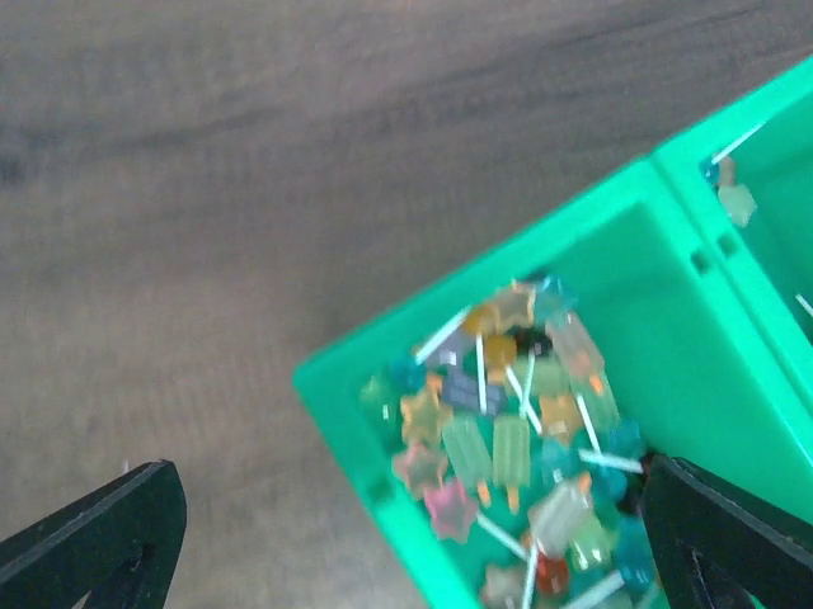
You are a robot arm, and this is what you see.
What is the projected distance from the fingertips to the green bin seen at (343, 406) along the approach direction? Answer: It's 2.8 centimetres.
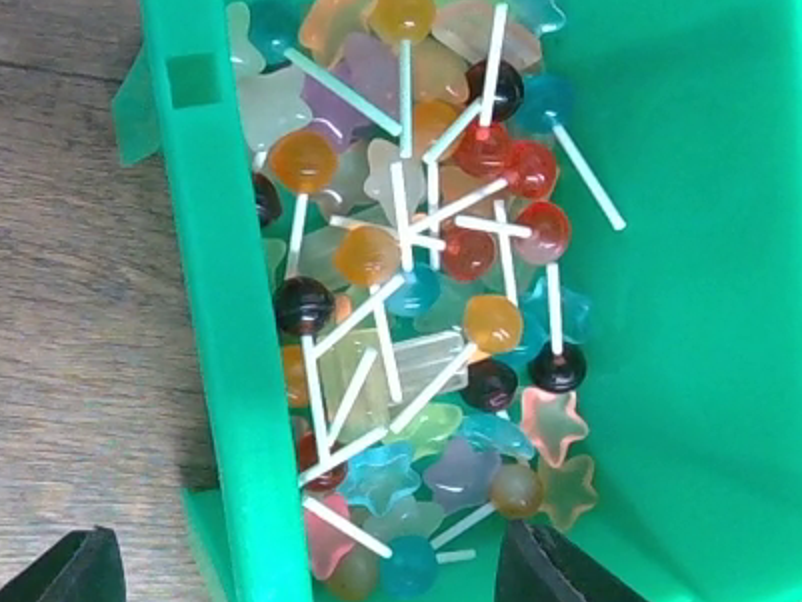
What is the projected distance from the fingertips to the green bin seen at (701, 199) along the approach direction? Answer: It's 8.2 centimetres.
